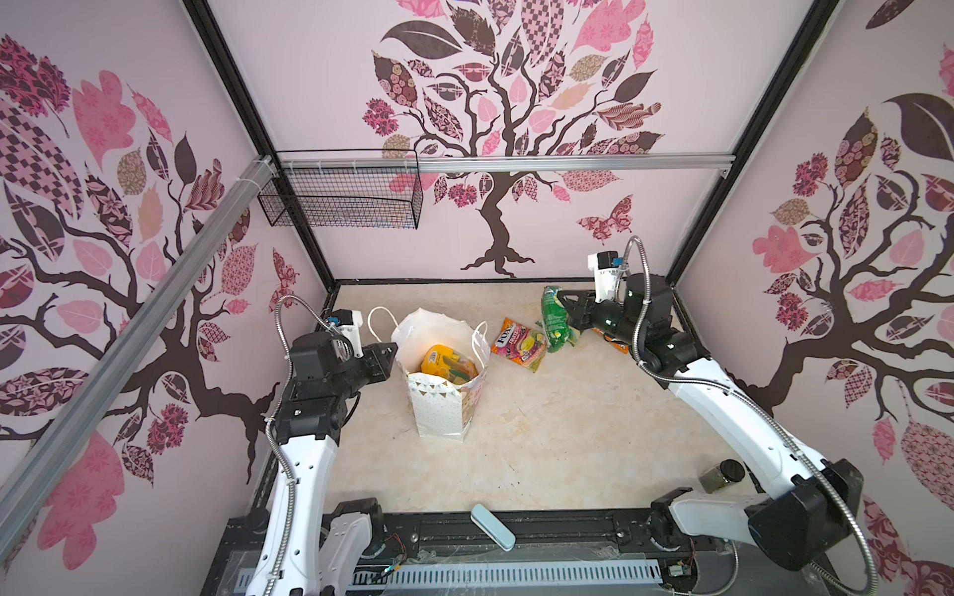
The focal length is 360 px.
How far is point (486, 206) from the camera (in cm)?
107.0
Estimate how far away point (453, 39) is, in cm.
74.6
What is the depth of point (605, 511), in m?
0.79
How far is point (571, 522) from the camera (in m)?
0.79
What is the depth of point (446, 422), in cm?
79.5
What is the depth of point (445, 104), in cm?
84.4
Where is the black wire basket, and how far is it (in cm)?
(382, 187), 96.8 cm
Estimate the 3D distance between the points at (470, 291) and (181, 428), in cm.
80.2
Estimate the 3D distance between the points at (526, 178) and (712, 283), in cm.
65.5
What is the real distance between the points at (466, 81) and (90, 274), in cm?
75.4
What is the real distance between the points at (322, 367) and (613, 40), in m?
0.86
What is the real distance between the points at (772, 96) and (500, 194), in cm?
66.5
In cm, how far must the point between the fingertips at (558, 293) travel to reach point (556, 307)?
2.9
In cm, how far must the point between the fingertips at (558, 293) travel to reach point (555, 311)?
3.8
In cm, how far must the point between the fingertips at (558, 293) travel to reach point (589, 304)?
10.7
